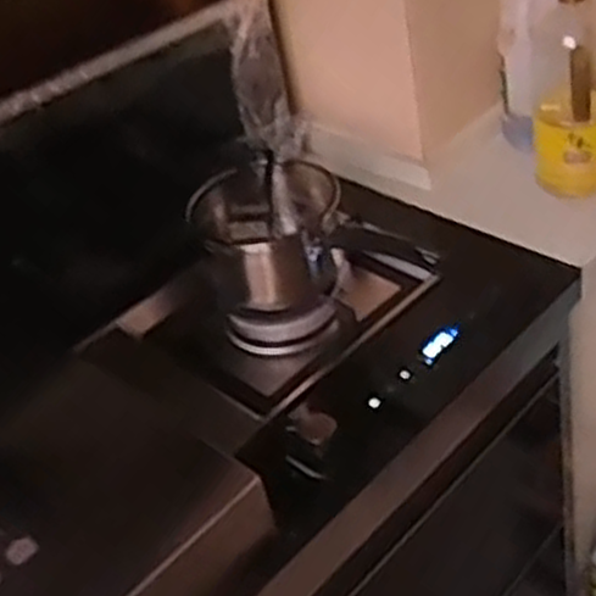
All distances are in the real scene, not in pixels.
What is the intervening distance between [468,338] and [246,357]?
0.26 m

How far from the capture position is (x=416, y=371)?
3.515ft

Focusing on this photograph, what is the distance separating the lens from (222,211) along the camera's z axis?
1.10 meters

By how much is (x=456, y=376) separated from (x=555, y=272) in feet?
0.57

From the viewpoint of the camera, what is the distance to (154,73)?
121.8cm

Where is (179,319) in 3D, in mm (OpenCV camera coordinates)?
(-139, 24, 1183)

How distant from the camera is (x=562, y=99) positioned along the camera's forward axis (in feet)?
3.82

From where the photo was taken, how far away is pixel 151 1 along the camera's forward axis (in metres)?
1.23

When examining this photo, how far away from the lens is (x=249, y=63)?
1291mm

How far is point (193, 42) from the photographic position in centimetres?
121.0

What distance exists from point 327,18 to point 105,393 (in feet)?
1.95

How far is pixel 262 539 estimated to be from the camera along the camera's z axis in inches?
35.35

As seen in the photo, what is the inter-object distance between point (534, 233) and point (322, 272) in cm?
45.9

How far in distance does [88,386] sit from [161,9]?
508mm

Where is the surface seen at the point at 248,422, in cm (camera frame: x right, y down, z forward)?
(-4.9, 12.7, 102.5)

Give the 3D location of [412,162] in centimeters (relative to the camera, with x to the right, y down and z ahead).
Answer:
(15.8, -18.6, 129.6)

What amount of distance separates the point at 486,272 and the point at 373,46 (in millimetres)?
376

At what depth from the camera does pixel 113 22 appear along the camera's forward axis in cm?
123.5
